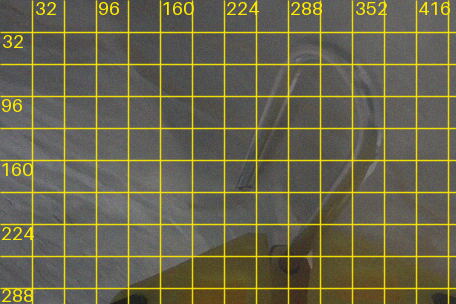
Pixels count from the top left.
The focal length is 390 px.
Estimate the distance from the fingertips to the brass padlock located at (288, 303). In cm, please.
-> 1.7 centimeters.
